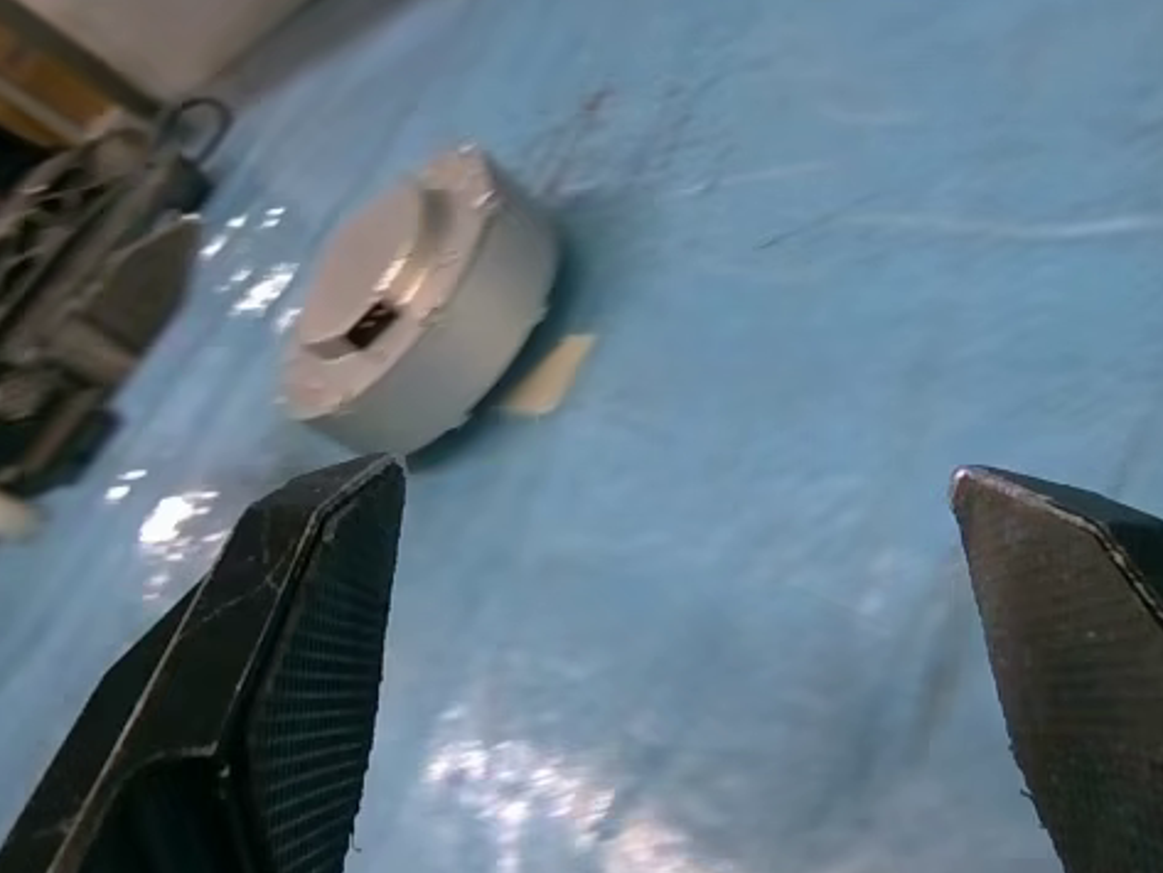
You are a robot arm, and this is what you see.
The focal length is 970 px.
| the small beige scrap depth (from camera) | 26.0 cm |
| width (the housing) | 8.9 cm |
